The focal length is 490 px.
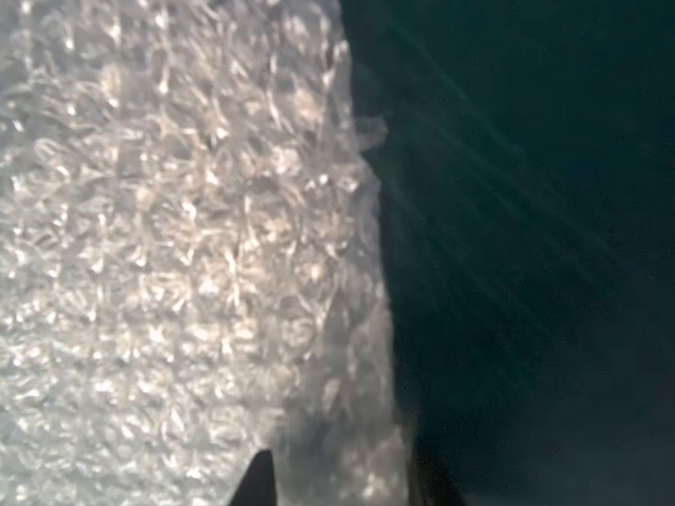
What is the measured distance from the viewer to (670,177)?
7.0cm

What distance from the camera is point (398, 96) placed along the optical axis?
0.241 ft

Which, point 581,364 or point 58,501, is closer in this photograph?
point 581,364

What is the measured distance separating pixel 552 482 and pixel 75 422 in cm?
9.2

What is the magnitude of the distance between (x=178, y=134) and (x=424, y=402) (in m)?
0.058

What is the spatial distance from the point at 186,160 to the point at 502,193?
0.048 meters

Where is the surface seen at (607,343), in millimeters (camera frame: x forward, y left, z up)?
(79, -42, -13)

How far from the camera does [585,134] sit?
0.231 ft

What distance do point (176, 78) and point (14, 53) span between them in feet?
0.092

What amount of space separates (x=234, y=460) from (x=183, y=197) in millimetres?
49

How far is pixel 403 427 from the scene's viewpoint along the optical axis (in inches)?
3.46

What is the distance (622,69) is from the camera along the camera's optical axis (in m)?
0.067

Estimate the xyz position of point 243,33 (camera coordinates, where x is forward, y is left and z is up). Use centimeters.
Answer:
(7.2, 1.4, 3.1)

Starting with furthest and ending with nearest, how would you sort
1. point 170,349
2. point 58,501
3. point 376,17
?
1. point 58,501
2. point 170,349
3. point 376,17

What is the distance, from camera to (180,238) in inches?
3.20

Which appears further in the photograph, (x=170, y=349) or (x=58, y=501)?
(x=58, y=501)

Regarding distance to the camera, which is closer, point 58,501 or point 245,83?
point 245,83

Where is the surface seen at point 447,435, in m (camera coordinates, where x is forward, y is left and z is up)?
(0.088, -0.019, -0.029)

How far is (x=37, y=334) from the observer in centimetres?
9.8

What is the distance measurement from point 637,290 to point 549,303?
0.042 feet

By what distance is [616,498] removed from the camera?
87 millimetres

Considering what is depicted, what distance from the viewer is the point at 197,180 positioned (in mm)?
77

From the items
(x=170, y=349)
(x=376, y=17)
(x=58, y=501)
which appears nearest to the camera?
(x=376, y=17)
